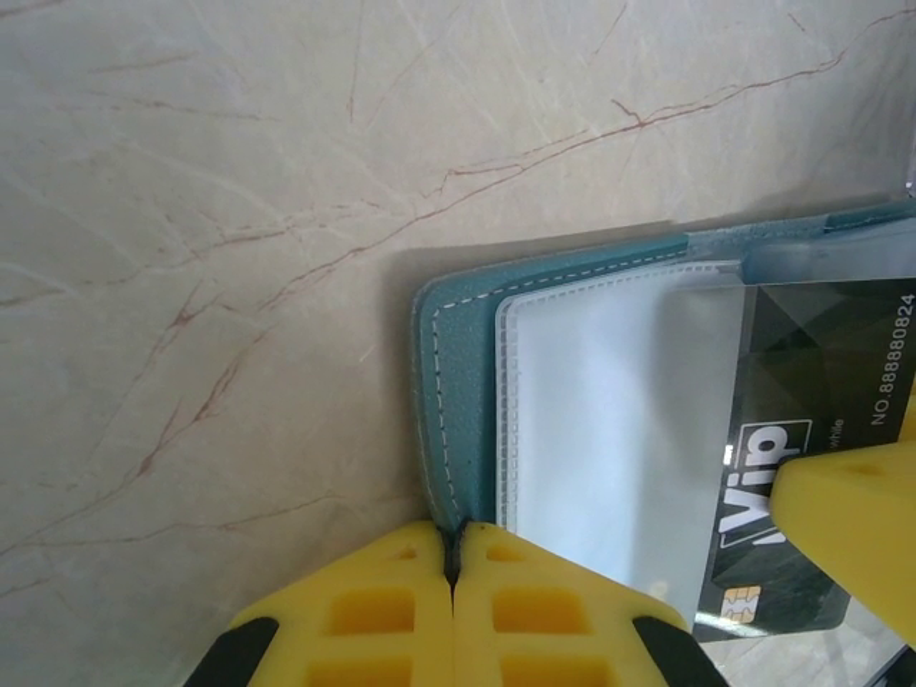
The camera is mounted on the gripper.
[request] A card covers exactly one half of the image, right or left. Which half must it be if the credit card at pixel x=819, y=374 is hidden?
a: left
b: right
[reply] b
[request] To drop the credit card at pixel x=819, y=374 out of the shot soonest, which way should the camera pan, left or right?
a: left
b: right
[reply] a
